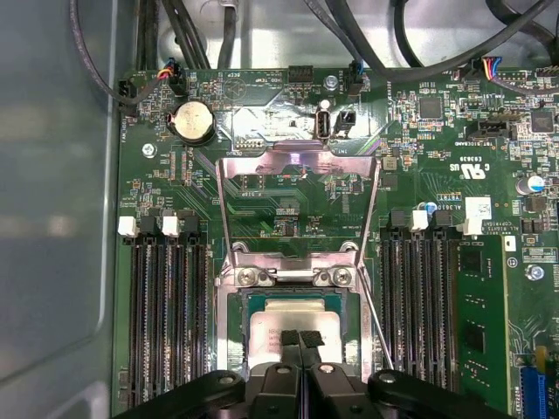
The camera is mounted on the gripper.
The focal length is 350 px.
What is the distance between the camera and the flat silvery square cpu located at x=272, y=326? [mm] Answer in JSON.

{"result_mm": 164}

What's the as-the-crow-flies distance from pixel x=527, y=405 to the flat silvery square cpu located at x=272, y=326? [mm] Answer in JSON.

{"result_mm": 129}

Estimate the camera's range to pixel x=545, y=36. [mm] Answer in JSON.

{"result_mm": 178}

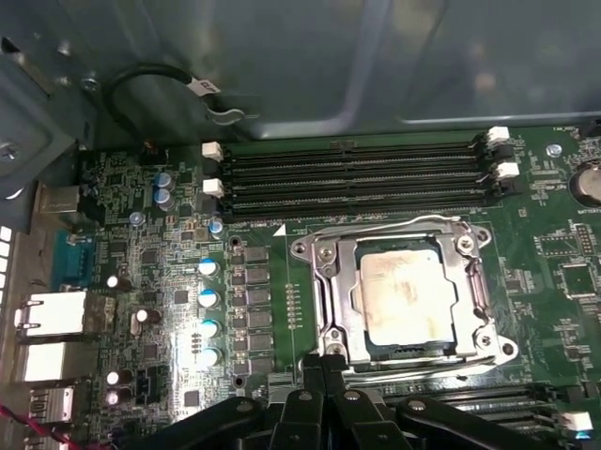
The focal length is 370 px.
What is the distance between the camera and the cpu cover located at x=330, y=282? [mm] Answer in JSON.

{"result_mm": 178}

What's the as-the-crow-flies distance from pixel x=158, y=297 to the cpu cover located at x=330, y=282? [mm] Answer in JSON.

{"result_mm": 83}

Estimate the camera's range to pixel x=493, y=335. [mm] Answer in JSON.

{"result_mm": 171}

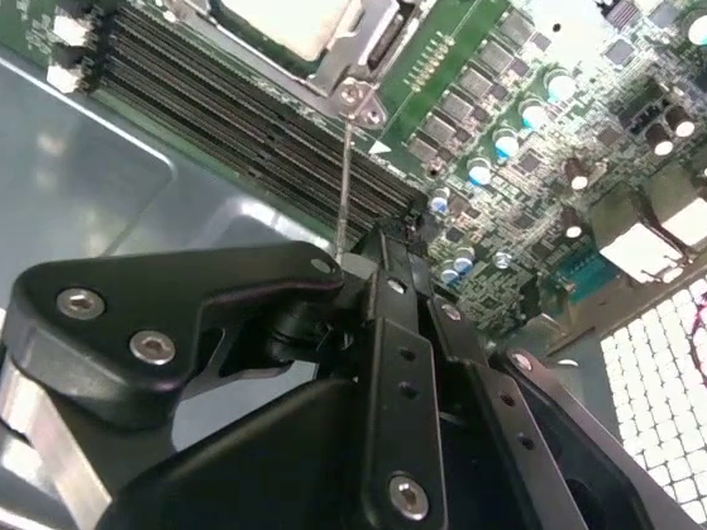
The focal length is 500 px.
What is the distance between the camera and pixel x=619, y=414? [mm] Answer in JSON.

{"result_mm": 167}

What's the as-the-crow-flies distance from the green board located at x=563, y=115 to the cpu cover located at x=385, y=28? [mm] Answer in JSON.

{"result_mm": 70}

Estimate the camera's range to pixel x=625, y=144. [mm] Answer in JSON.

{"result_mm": 180}

